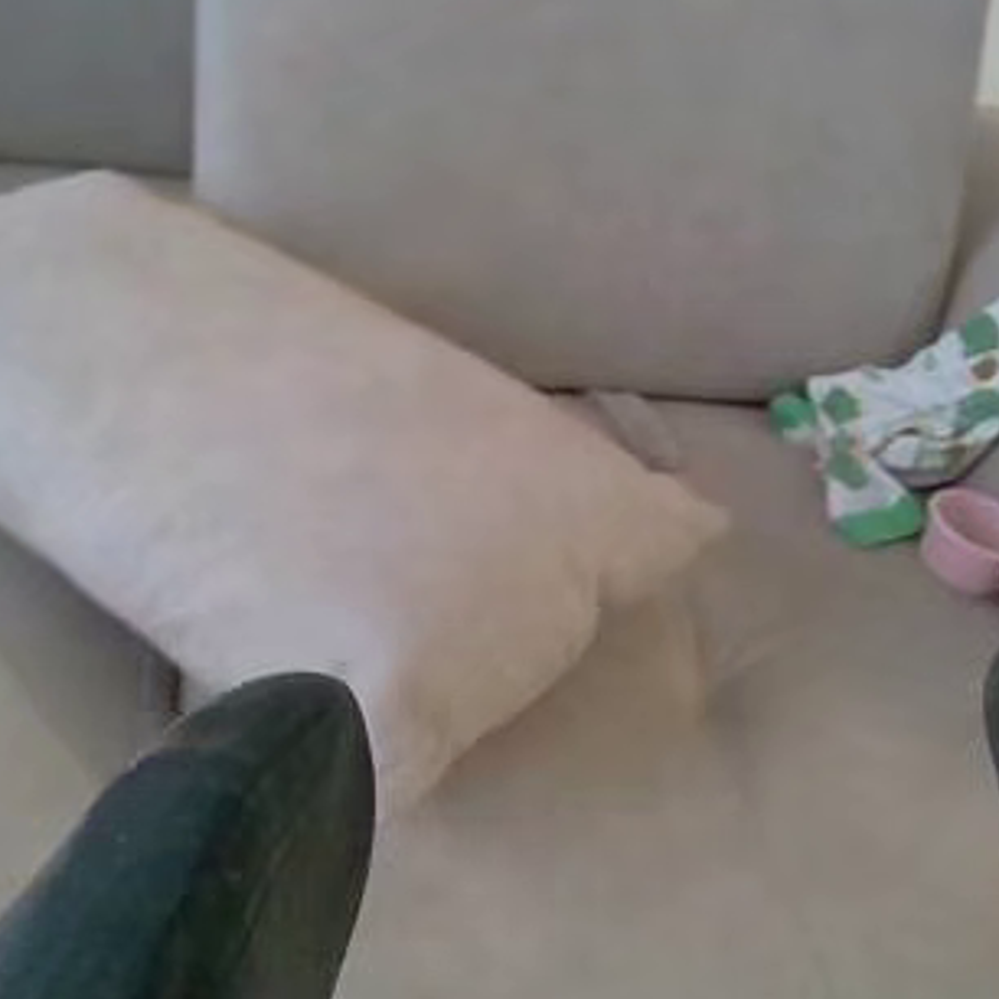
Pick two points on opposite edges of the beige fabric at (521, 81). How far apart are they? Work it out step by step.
Actual span ≈ 57.6 cm
Opposite edges: (202, 40), (966, 140)
Span in the image = √((966 - 202)² + (140 - 40)²) = 771 px
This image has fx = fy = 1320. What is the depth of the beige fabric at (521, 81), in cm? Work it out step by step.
Distance from the camera = focal length × actual span / span in the image = 1320 × 57.6 / 771 = 98.6 cm
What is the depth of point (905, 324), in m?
1.04
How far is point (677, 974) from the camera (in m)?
0.61
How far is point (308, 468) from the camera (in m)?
0.65
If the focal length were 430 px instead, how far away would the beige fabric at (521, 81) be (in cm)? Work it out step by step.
Distance from the camera = focal length × actual span / span in the image = 430 × 57.6 / 771 = 32.1 cm
